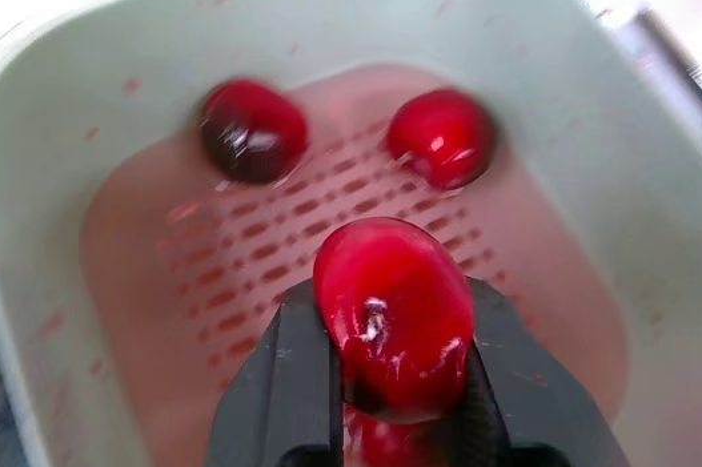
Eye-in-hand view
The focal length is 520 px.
(1) Actual length of the single red cherry, please. Report lengths in inches.
Solution: 1.2 inches
(2) The pink colander is how far from the camera (inches)?
Solution: 6.1 inches
(3) Does the single red cherry fit in 0.35 inches of space side to side? (yes/no)
Solution: No
(4) How distant is the pink colander from the single red cherry (inches)?
Solution: 3.9 inches
(5) The single red cherry — depth (inches)?
Solution: 2.8 inches
